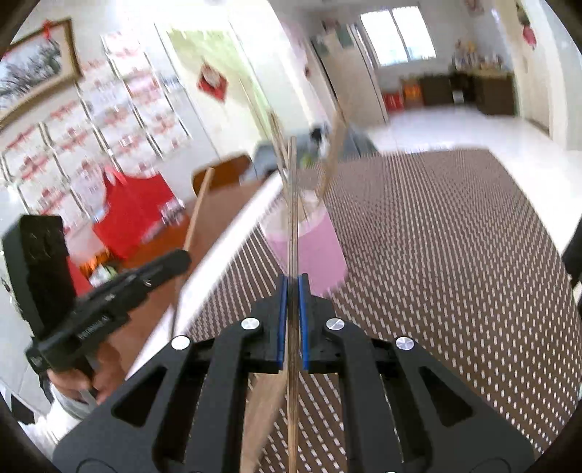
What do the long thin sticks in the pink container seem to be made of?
They seem to be made of wood.
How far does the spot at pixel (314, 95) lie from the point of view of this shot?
Approximately 217.9 cm
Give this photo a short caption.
Gripper and pink cup of sticks
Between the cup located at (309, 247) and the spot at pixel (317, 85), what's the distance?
Approximately 278.2 cm
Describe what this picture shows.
A black gripper is over a table with a dark, dotted covering, where a pink cup holds several thin wooden sticks, with another stick upright in front of the gripper and a bright room behind.
